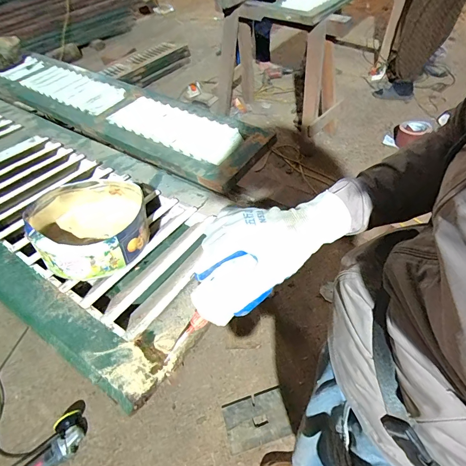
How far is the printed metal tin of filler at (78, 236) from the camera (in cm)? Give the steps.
Edge pixels: (24, 229), (149, 229)
Real size ≈ 17.8 cm
Size in pixels = 149 - 24 = 125 px
Focal length ≈ 330 px
Depth = focal length × real size / size in pixels = 330 × 17.8 / 125 = 47.0 cm
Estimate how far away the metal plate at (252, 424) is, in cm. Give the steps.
Edge pixels: (226, 430), (286, 410)
Real size ≈ 21.9 cm
Size in pixels = √((286 - 226)² + (430 - 410)²) = 63 px
Depth = focal length × real size / size in pixels = 330 × 21.9 / 63 = 114.7 cm
